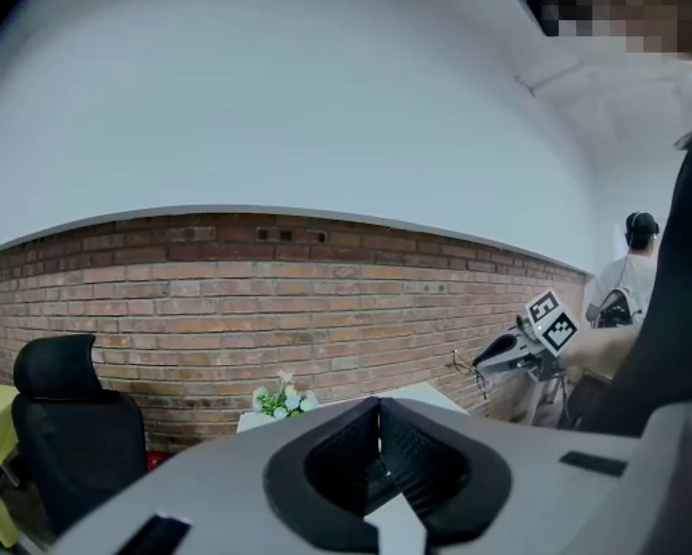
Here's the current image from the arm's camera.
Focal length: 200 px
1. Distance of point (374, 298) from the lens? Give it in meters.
0.770
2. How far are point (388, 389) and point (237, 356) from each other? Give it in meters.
0.625
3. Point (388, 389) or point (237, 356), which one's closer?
point (237, 356)
